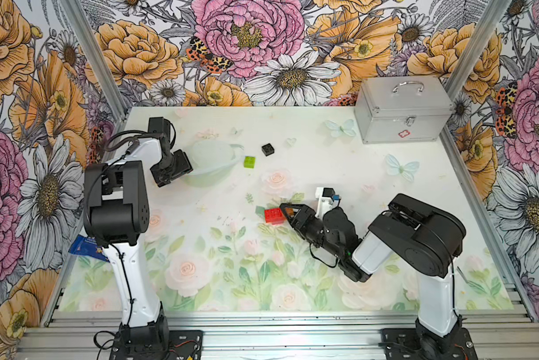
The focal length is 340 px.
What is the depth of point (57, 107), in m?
0.905
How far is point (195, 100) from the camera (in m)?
1.252
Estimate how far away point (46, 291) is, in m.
0.863
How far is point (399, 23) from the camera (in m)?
1.016
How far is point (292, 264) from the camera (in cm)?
88.6
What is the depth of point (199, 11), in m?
0.980
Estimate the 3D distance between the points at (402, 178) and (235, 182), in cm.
52.5
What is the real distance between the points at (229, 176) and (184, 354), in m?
0.481
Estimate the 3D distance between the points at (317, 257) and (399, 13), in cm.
73.3
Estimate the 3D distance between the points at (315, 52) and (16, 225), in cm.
92.6
